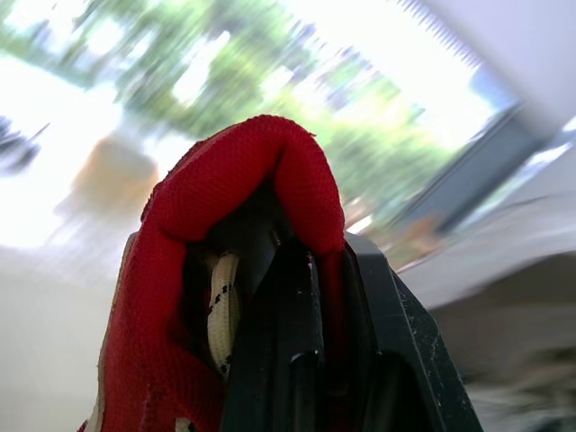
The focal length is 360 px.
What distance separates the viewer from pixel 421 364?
0.186 feet

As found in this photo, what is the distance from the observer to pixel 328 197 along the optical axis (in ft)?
0.242

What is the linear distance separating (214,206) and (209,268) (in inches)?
0.74

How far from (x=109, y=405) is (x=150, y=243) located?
0.107ft

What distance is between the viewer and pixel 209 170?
68mm

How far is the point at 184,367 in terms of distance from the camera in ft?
0.212

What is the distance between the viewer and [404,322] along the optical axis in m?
0.062

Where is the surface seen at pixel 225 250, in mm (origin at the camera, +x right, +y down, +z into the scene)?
(-15, 8, 85)

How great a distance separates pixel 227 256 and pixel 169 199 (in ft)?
0.064

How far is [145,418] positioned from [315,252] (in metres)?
0.045

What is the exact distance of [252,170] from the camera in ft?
0.228

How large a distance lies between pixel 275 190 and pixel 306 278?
2.0 centimetres

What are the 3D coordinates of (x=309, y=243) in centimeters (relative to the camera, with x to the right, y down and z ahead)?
(0.4, 0.6, 7.7)

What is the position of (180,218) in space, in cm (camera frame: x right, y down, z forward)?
(-2.2, 0.1, 7.1)

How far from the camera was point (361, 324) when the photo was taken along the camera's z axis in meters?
0.062

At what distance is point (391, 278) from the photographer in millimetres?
70

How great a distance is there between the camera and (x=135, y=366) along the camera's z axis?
0.210ft
